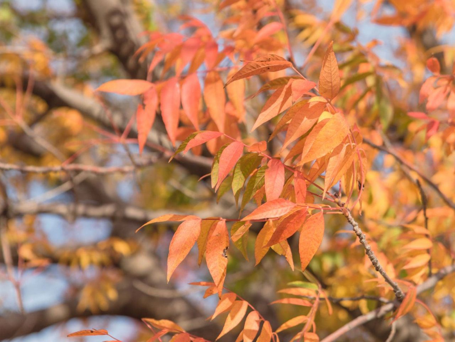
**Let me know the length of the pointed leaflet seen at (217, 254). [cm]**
6.7cm.

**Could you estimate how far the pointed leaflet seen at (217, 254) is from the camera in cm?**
57.8cm.

